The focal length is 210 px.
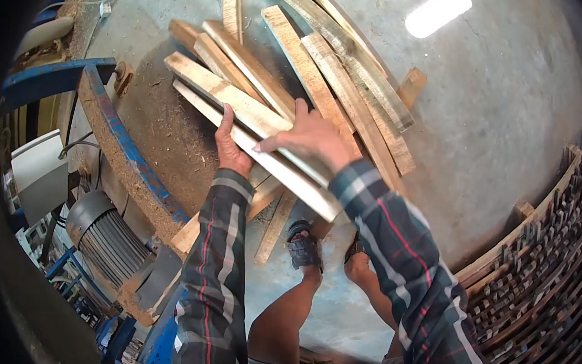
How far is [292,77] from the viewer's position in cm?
50.8

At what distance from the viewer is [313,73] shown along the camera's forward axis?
437mm

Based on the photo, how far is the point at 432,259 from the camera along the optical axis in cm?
19.1

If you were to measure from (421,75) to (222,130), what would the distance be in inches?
19.35

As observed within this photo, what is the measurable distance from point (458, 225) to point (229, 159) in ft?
2.493

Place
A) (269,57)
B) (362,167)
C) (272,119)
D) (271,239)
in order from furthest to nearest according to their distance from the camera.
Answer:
1. (271,239)
2. (269,57)
3. (272,119)
4. (362,167)

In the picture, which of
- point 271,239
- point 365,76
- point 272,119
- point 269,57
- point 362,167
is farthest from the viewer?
point 271,239

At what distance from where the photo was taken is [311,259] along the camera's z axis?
65.8 cm

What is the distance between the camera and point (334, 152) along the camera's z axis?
27.3cm

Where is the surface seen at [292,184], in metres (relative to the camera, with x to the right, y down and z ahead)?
(0.003, 0.003, 0.348)

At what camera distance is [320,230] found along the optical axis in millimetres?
606

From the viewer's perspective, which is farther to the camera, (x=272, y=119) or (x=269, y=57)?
(x=269, y=57)

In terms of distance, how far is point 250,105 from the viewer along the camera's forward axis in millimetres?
375

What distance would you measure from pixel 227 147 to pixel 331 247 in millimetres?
514

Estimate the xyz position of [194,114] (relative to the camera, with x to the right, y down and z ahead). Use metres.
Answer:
(-0.293, -0.203, 0.572)

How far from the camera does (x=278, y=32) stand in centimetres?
41.0

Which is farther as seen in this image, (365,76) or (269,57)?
(269,57)

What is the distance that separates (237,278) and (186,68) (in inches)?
18.74

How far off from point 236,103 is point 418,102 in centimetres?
45.7

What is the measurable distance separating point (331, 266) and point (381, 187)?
573 millimetres

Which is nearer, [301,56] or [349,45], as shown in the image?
[349,45]

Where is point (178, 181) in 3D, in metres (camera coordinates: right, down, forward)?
(-0.404, -0.004, 0.685)

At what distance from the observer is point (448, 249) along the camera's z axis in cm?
61.5
